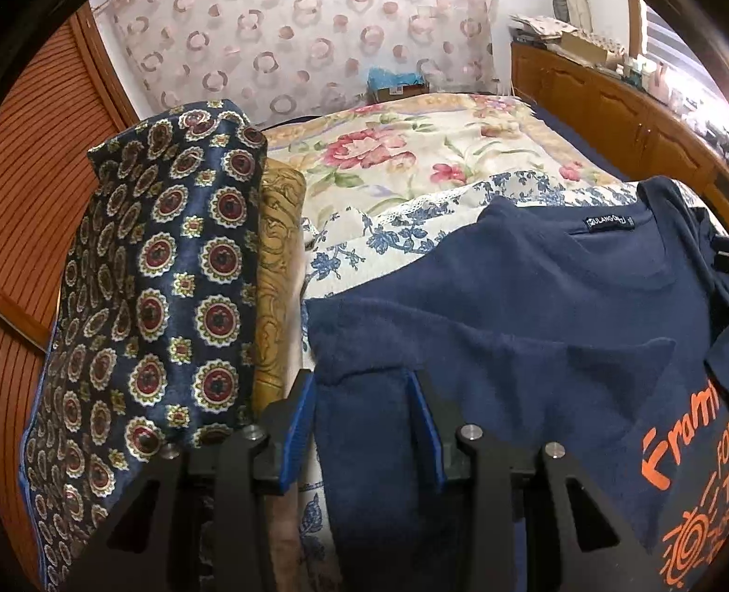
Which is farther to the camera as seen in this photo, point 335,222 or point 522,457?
point 335,222

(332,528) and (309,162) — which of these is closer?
(332,528)

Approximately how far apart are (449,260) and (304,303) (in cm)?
7.9

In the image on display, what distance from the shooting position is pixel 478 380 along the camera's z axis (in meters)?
0.112

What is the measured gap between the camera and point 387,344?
0.412ft

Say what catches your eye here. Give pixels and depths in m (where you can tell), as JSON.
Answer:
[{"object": "flowered quilt", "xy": [413, 156], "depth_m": 0.725}, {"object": "patterned cushion", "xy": [147, 296]}]

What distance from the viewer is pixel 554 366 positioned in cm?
10.7

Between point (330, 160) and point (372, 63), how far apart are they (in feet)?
3.772

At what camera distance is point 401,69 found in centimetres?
136.4

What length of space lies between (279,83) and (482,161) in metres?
1.405

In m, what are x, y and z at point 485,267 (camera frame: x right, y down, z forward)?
(0.063, -0.015, 0.141)

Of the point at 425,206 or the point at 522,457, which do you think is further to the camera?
the point at 425,206

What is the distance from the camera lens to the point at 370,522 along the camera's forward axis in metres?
0.084

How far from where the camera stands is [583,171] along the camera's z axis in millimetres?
604

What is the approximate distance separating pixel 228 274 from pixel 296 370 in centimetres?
5.1

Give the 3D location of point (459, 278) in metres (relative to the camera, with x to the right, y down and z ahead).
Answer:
(0.049, -0.009, 0.140)

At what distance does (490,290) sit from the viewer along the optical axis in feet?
0.439

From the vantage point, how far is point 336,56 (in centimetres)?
125.6
